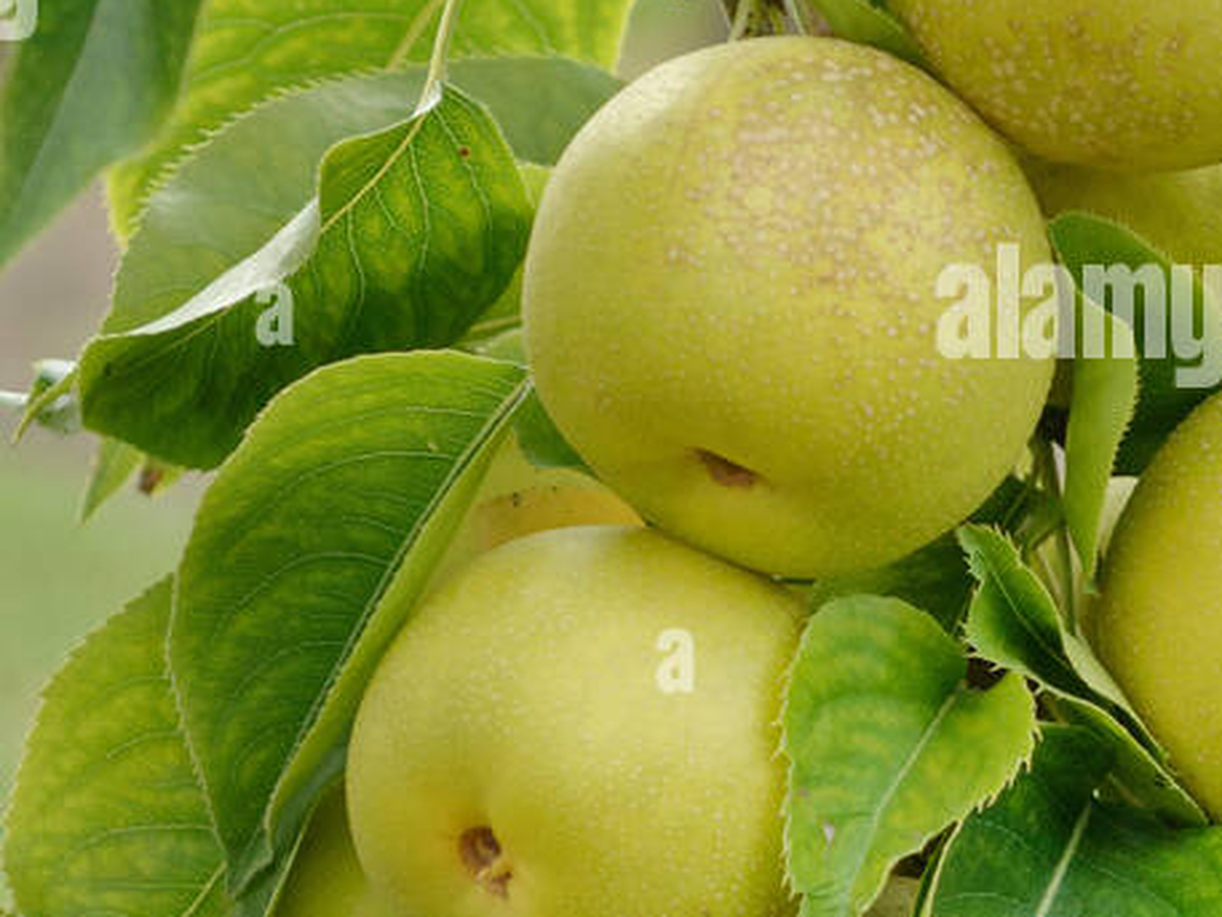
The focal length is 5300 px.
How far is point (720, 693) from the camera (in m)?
0.712
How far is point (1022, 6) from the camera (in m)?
0.693
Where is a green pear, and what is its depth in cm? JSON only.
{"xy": [790, 306], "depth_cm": 67.8}
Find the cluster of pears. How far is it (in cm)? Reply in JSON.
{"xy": [862, 431], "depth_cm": 68.9}
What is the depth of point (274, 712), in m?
0.733
